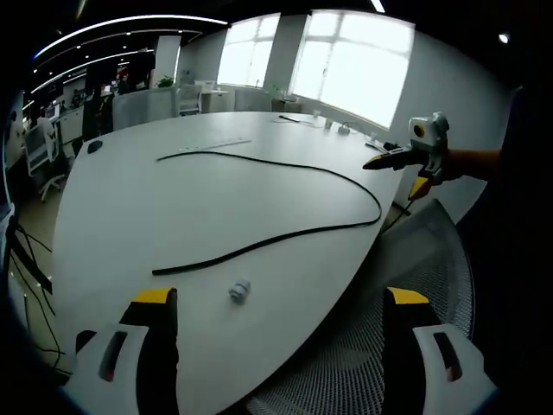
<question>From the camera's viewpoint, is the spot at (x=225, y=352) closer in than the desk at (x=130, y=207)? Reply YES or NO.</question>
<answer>YES.</answer>
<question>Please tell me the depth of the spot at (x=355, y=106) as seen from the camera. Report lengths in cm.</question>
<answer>216.8</answer>
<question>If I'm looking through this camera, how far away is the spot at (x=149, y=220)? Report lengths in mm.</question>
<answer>282</answer>
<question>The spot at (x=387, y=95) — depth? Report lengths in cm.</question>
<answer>176.2</answer>
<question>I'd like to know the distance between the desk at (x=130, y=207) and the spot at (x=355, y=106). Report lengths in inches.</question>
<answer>109.0</answer>
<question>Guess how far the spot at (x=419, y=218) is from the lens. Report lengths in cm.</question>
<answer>29.5</answer>
